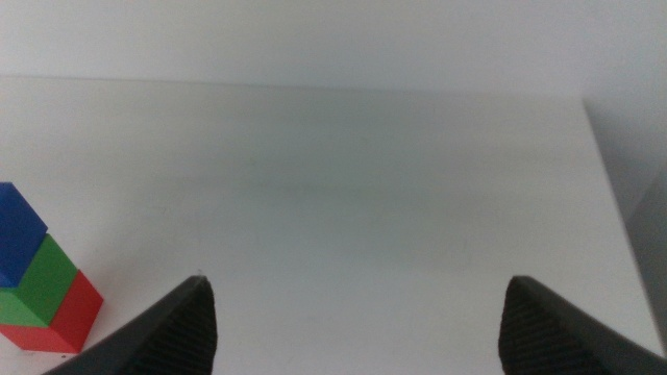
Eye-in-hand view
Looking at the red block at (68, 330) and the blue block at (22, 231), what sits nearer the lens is the blue block.
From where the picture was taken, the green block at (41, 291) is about 0.342 meters away.
